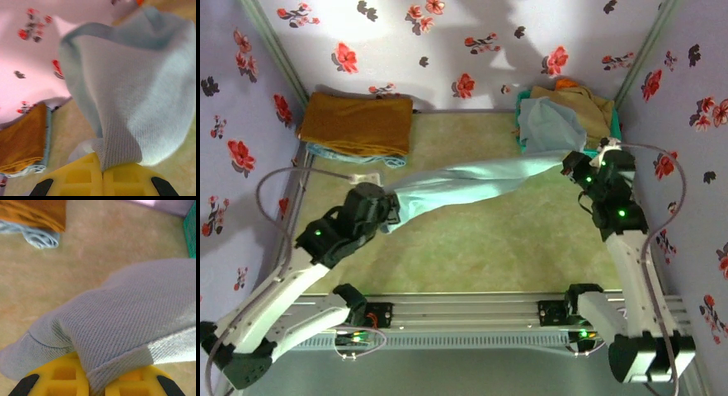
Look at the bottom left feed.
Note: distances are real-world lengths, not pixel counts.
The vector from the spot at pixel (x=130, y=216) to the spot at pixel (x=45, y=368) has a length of 56.3 centimeters.
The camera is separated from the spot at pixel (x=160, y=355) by 7.0 centimeters.
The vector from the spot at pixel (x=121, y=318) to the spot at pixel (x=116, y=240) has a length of 42.9 centimeters.
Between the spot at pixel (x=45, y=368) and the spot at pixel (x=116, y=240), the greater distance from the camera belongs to the spot at pixel (x=116, y=240).
